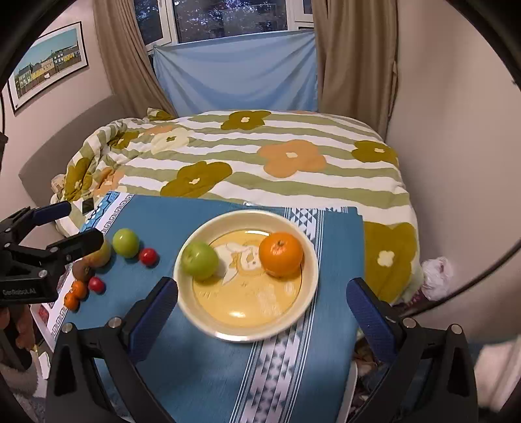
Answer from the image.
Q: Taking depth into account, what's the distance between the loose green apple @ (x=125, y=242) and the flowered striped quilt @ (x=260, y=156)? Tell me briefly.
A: About 637 mm apart.
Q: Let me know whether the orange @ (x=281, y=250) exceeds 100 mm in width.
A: no
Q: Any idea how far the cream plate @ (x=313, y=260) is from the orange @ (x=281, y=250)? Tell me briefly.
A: It's about 47 mm.
